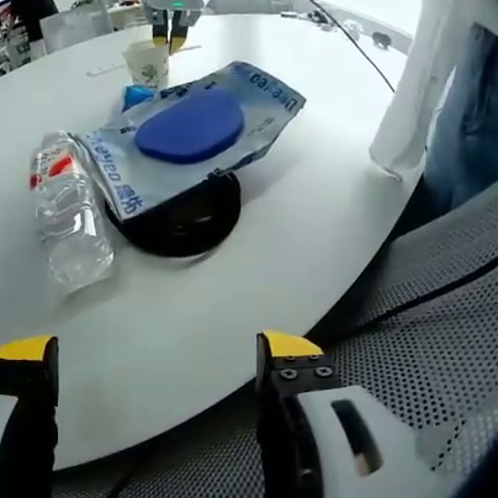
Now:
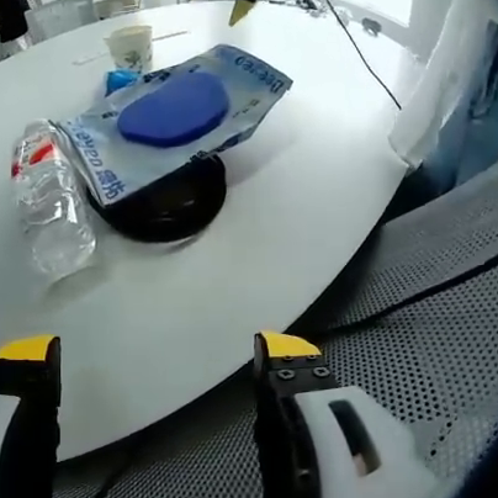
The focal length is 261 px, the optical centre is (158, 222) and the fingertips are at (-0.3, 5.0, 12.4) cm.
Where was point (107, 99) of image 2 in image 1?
[125, 114]
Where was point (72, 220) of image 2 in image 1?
[90, 232]
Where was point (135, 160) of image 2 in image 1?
[153, 176]
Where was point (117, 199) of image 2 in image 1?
[135, 213]
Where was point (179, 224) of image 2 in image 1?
[193, 239]
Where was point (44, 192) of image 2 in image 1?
[64, 205]
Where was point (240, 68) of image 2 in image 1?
[256, 86]
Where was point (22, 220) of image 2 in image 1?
[40, 230]
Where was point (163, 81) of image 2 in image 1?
[180, 97]
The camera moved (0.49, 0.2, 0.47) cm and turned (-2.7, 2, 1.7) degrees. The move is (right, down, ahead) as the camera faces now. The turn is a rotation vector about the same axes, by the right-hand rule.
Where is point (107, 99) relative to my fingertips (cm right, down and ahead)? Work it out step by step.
Same point in image 1: (125, 114)
Lens distortion: too large to triangulate
Estimated depth ≈ 23.5 cm
Right of the camera ≈ -5.0 cm
Down from the camera ≈ -12.2 cm
From the fingertips = (right, down, depth) - fingertips = (-5.0, -12.2, 23.5) - (-0.3, 5.0, 12.4) = (-4.7, -17.2, 11.1) cm
Between the fingers? no
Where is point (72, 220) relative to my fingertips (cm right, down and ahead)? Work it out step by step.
Same point in image 1: (90, 232)
Lens distortion: small
Without the rotation = (90, 232) rotated by (2.7, -2, -1.7) degrees = (80, 222)
Parallax in x = 80 - 72 = 8 px, too small to triangulate
Estimated depth ≈ 16.4 cm
Right of the camera ≈ -5.6 cm
Down from the camera ≈ -0.1 cm
From the fingertips = (right, down, depth) - fingertips = (-5.6, -0.1, 16.4) - (-0.3, 5.0, 12.4) = (-5.3, -5.1, 4.0) cm
Between the fingers? no
